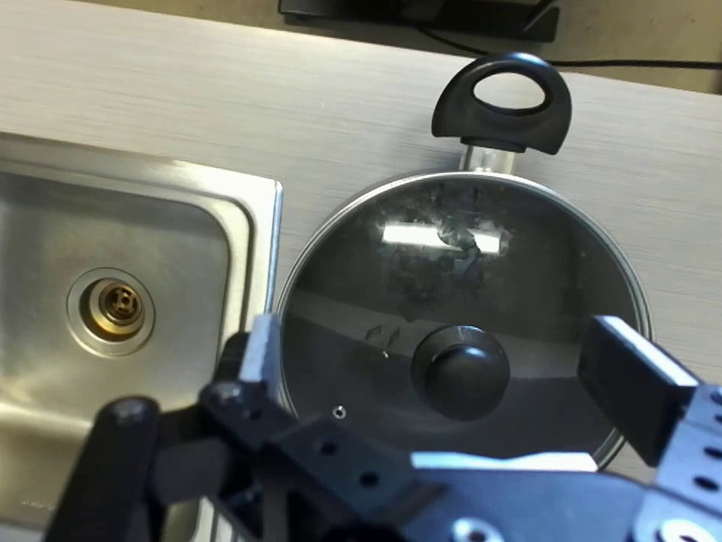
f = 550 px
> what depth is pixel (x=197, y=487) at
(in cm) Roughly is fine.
11
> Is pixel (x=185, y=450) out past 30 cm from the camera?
No
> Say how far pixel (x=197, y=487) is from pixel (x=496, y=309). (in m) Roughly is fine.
0.33
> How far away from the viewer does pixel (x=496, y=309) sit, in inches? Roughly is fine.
16
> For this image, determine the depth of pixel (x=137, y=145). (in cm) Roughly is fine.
49
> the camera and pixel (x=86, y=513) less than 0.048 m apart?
No
